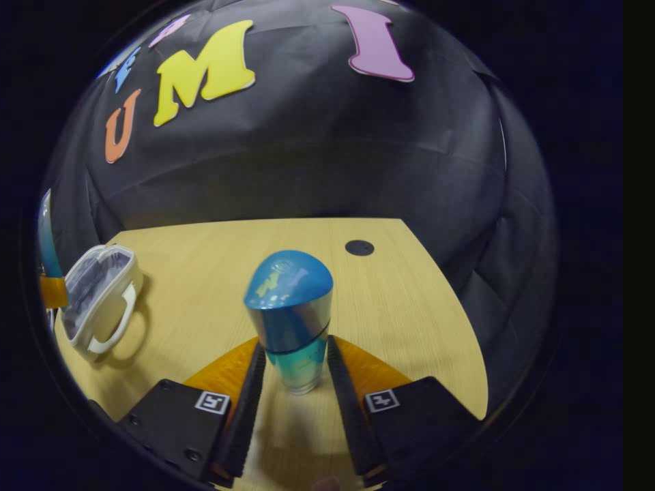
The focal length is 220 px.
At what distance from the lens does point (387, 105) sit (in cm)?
45.4

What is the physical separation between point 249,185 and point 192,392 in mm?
598

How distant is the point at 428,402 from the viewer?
6.3cm

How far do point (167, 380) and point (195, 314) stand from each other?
261mm

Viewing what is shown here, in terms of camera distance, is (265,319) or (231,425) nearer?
(231,425)

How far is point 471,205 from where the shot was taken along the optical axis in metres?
0.61

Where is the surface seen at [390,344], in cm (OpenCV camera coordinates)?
(8.3, 13.6, 24.7)

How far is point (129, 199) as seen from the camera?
567mm

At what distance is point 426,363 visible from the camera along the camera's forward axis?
0.22 metres

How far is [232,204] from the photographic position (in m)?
0.61

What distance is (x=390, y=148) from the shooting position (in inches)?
20.56

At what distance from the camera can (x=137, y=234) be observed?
59.3 cm

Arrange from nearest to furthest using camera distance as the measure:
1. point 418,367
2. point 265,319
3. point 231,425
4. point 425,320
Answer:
1. point 231,425
2. point 265,319
3. point 418,367
4. point 425,320

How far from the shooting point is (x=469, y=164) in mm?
533

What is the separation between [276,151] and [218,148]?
16.3cm

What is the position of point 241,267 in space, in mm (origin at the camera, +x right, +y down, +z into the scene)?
(-159, 45, 396)

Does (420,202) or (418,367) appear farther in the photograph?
(420,202)

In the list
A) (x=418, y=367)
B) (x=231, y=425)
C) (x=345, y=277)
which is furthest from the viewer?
(x=345, y=277)

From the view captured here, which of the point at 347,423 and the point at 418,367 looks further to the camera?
the point at 418,367

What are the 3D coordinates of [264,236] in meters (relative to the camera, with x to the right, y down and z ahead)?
(-0.145, -0.027, 0.505)

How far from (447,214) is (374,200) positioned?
0.25 m

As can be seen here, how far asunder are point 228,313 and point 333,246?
254mm

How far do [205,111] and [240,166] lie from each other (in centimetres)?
21.8
